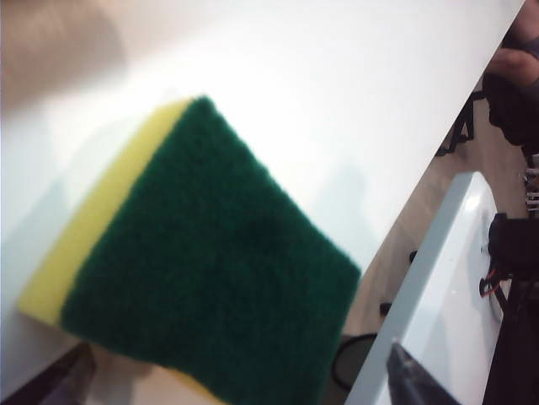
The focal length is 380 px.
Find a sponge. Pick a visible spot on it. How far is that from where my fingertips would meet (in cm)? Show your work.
Where the fingertips would meet: at (239, 357), depth ≈ 9.5 cm
Sponge: at (188, 267), depth ≈ 10.5 cm
Forward = object depth - fingertip depth = 10.5 - 9.5 = 1.0 cm
Right of the fingertips ≈ -1.5 cm
Down from the fingertips ≈ -2.0 cm
Total distance = √(forward² + right² + down²) = √(1.0² + (-1.5)² + (-2.0)²) = 2.7 cm
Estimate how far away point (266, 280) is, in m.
0.13
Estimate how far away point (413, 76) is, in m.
0.28
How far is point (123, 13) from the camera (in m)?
0.12
